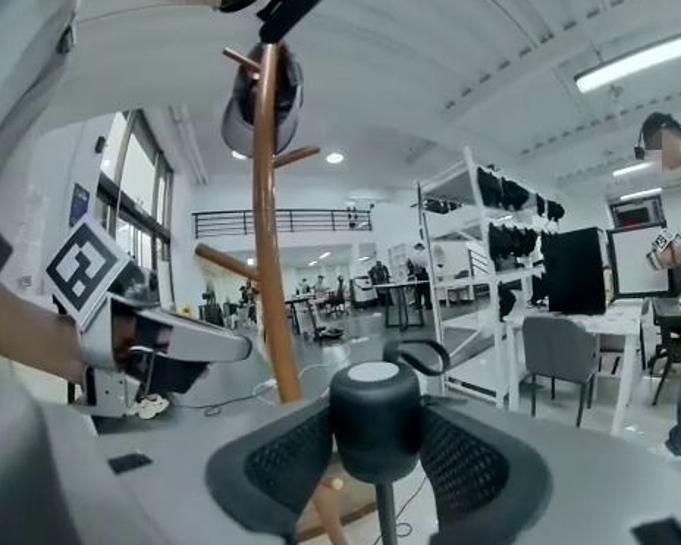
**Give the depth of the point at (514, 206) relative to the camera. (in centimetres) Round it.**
149 centimetres

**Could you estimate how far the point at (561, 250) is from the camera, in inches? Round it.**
35 inches

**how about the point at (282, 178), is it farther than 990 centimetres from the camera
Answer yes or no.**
No

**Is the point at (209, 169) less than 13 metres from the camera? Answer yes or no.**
Yes

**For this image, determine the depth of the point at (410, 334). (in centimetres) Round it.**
298 centimetres

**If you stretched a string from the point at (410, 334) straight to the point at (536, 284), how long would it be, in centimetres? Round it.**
185 centimetres

